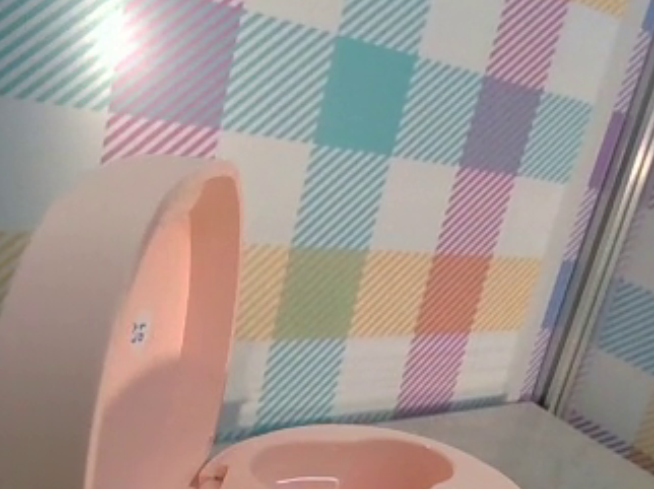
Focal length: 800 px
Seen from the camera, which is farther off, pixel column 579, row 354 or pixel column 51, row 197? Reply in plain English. Of pixel column 579, row 354 and pixel column 51, row 197, the camera is farther from pixel column 579, row 354.
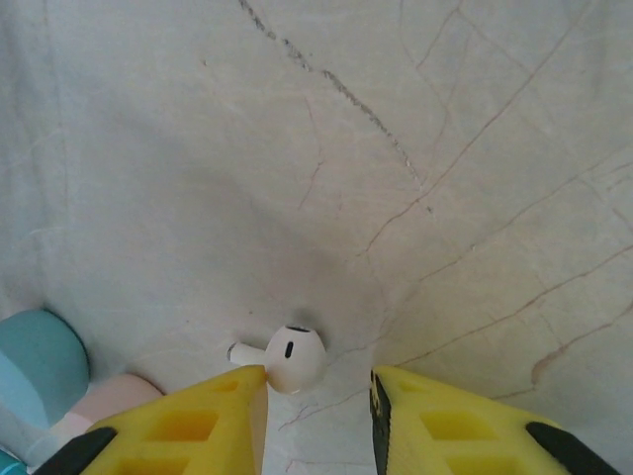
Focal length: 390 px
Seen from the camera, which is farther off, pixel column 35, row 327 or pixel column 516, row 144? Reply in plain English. Of pixel column 35, row 327 and pixel column 516, row 144, the camera is farther from pixel column 35, row 327.
